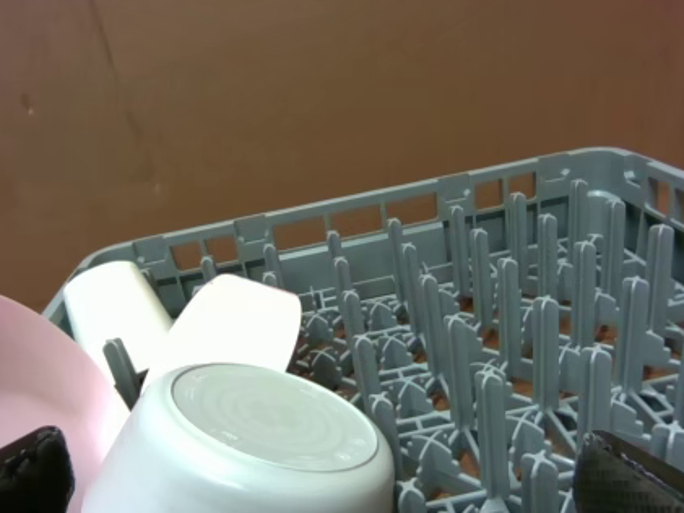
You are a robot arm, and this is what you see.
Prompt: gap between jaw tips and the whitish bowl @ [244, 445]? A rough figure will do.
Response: roughly 83 mm

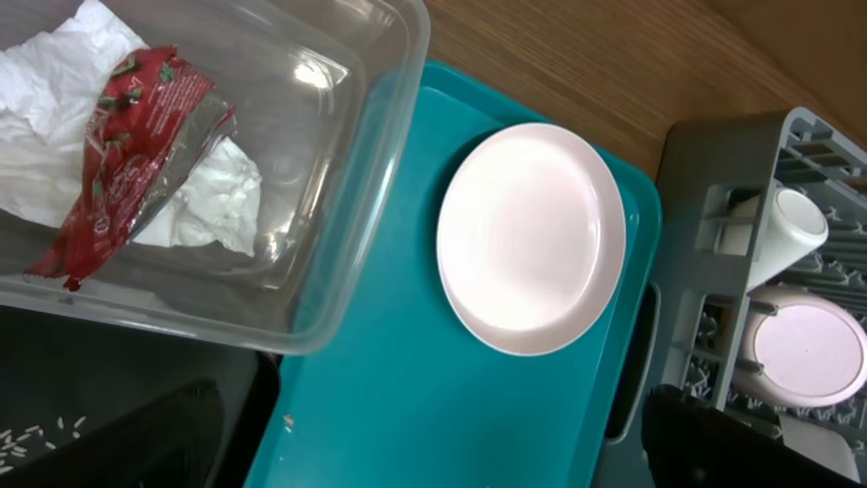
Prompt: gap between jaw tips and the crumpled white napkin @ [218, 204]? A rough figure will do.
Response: roughly 204 mm

